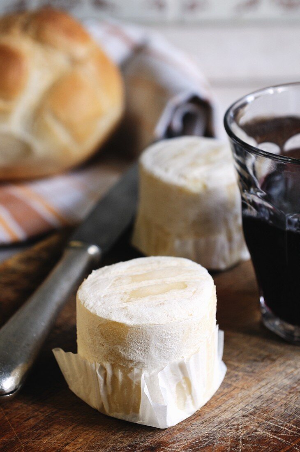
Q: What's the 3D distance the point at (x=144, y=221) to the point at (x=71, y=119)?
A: About 10.1 cm
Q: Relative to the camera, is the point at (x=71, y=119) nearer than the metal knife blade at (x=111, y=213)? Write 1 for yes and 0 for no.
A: 0
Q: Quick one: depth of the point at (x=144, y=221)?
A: About 36.9 cm
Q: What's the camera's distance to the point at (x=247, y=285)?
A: About 35.1 cm
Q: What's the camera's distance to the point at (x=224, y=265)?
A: About 35.9 cm
